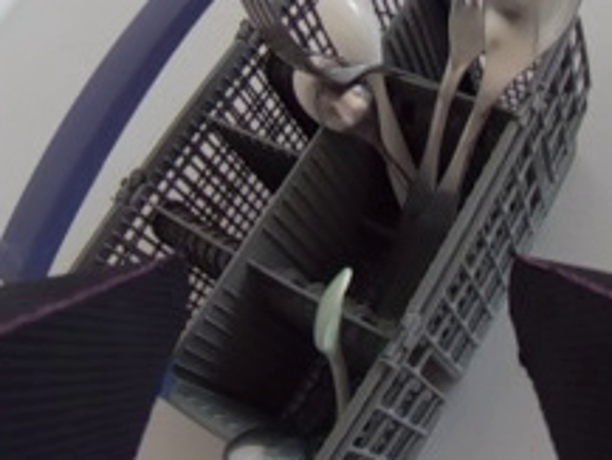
Between the point at (540, 452) and the point at (368, 348), what's the distance? [meters]
Answer:
~0.116 m
What's the camera depth reading for the point at (376, 286)? [meters]
Answer:
0.309 m or so.
Is the point at (441, 447) less than 0.2 m away from where the picture was taken? Return a boolean.
Answer:
False
Need depth of the point at (540, 452) from the camera. [meters]
Answer:
Roughly 0.282 m.
How big is the depth gap between the point at (607, 134) and the point at (368, 348)? [meters]
Answer:
Around 0.093 m, I think.
